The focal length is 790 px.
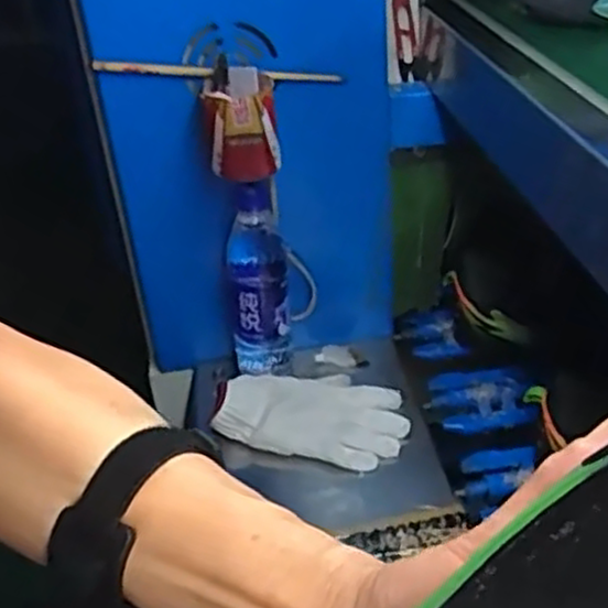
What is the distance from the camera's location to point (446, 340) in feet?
3.247

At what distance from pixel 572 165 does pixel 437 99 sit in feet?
1.089

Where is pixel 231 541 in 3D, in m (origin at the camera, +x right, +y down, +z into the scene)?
(-0.024, 0.084, 0.287)

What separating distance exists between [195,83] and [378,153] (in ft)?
0.650

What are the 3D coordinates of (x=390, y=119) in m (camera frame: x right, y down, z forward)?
(0.092, -0.194, 0.817)

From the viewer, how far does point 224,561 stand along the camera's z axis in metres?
0.285

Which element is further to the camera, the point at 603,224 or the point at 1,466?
the point at 603,224

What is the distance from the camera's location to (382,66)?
2.731 feet

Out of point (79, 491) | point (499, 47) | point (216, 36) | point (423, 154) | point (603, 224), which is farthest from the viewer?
point (423, 154)

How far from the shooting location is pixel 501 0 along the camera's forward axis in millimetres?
761

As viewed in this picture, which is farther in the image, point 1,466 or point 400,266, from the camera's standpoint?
point 400,266

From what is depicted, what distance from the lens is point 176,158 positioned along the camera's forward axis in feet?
2.672

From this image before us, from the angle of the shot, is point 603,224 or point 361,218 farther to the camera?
point 361,218

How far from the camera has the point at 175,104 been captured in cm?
78.4

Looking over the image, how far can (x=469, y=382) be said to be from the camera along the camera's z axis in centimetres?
91.1

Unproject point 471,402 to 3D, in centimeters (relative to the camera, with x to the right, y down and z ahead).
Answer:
(19.2, 11.2, 87.9)

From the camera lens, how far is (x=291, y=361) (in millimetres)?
938

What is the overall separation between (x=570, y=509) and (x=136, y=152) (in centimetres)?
69.2

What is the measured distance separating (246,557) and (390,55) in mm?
663

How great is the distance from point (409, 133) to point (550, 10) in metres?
0.187

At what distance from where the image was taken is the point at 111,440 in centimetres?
32.5

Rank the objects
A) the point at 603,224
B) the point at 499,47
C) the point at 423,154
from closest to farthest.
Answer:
the point at 603,224 < the point at 499,47 < the point at 423,154

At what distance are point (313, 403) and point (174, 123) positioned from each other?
319 millimetres
